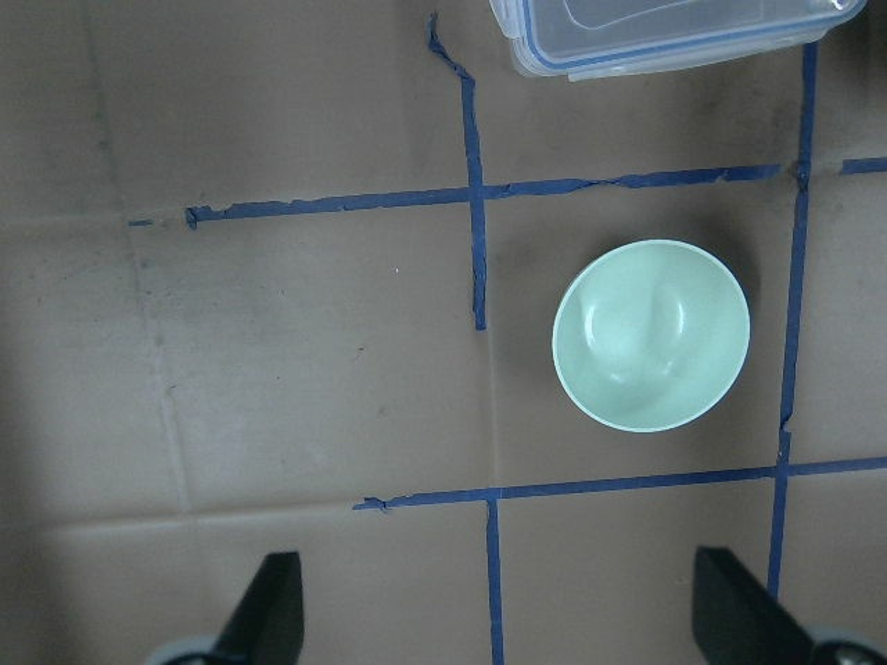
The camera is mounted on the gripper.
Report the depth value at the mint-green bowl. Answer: 48.6 cm
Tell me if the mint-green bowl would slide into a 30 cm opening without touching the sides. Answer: yes
